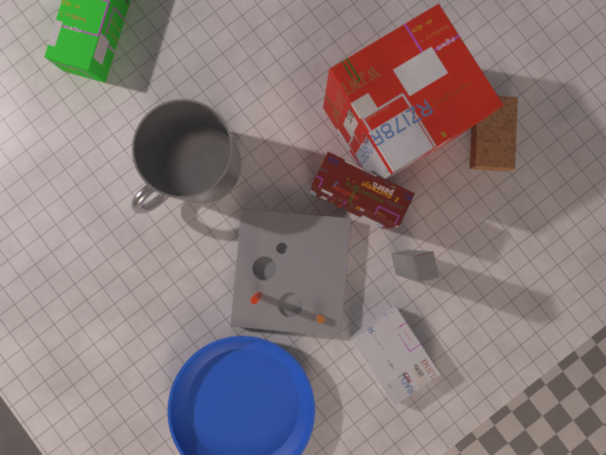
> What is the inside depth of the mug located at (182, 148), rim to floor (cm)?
7 cm
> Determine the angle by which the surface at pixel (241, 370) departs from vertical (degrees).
90°
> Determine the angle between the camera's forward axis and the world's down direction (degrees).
2°
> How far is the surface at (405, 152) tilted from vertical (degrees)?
90°
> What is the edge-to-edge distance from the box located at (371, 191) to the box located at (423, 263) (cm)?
3 cm
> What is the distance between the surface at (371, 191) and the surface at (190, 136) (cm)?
20 cm
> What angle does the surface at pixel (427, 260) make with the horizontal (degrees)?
0°
